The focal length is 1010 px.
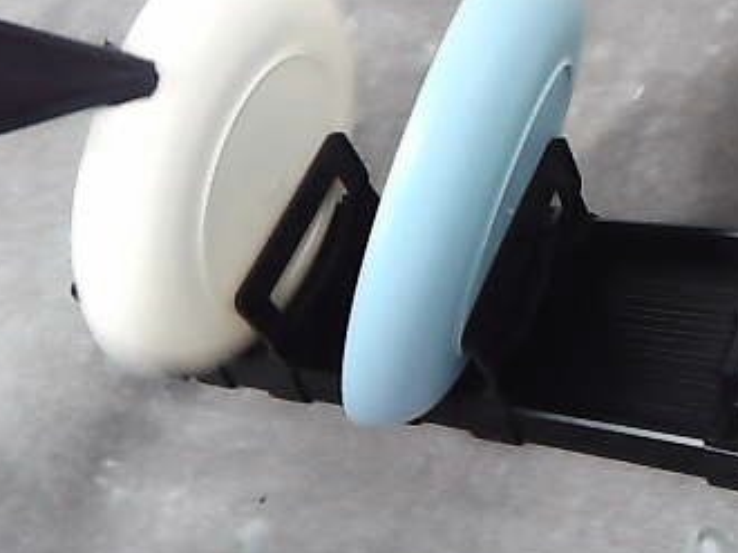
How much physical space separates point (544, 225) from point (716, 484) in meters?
0.146

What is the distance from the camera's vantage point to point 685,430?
39.0 cm

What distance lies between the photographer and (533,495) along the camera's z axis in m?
0.410

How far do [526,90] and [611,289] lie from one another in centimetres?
15.5

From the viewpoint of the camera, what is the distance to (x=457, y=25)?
0.307 metres

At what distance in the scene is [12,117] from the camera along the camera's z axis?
13.90 inches

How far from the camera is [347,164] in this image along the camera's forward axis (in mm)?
507

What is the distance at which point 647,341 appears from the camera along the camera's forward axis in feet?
1.400

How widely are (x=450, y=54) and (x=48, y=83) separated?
13.8 centimetres

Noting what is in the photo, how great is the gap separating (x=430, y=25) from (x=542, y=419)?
0.322 metres

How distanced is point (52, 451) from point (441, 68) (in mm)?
363

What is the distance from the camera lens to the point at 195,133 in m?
0.392

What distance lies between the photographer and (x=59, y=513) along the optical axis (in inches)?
21.03

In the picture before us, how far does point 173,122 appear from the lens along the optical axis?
0.381 metres

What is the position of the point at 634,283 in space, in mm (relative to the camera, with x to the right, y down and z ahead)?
(120, 3, 450)

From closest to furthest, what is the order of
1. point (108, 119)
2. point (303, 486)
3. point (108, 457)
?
point (108, 119) → point (303, 486) → point (108, 457)

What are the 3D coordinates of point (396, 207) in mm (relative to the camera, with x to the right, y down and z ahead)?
(8, -20, 301)

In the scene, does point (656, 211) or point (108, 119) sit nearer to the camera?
point (108, 119)

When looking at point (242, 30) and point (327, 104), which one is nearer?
point (242, 30)

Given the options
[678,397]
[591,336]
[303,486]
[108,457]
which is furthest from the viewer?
[108,457]

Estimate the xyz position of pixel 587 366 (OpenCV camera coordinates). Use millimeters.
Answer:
(95, 39, 433)

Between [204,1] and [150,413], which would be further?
[150,413]

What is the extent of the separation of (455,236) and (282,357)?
0.190 meters
